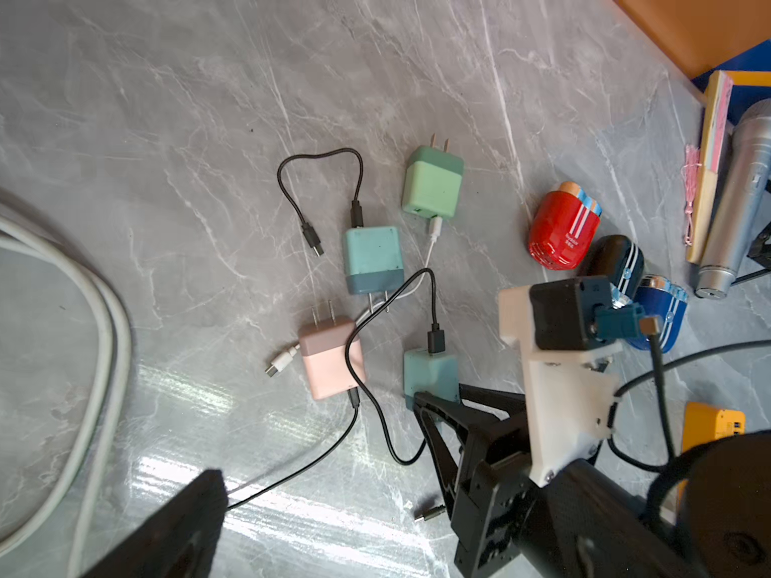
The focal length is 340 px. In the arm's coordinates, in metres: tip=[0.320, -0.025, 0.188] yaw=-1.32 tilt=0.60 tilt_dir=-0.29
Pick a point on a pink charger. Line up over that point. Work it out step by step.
Pink charger: at (331, 360)
Going straight down, the gripper lands at: (321, 381)
Offset right in the image ≈ 0.007 m
Offset up in the image ≈ 0.014 m
Image right, in the arm's axes = (cos(yaw), sin(yaw)) = (cos(-1.32), sin(-1.32)) = (0.248, -0.969)
Image up, in the arm's axes = (-sin(yaw), cos(yaw)) = (0.969, 0.248)
Move = offset right × image right + offset up × image up = 0.007 × (0.248, -0.969) + 0.014 × (0.969, 0.248) = (0.015, -0.003) m
New position = tip + move = (0.320, -0.025) + (0.015, -0.003) = (0.335, -0.028) m
Distance to move = √(0.015² + (-0.003)²) = 0.015 m
Lined up to begin with (within 0.02 m)? 0.015 < 0.02, so yes
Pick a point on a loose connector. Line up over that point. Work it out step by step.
Loose connector: at (427, 515)
Going straight down, the gripper lands at: (321, 381)
Offset right in the image ≈ 0.092 m
Offset up in the image ≈ -0.116 m
Image right, in the arm's axes = (cos(yaw), sin(yaw)) = (cos(-1.32), sin(-1.32)) = (0.248, -0.969)
Image up, in the arm's axes = (-sin(yaw), cos(yaw)) = (0.969, 0.248)
Move = offset right × image right + offset up × image up = 0.092 × (0.248, -0.969) + (-0.116) × (0.969, 0.248) = (-0.090, -0.118) m
New position = tip + move = (0.320, -0.025) + (-0.090, -0.118) = (0.230, -0.143) m
Distance to move = √((-0.090)² + (-0.118)²) = 0.148 m
Lined up to begin with (within 0.02 m)? 0.148 ≥ 0.02, so no
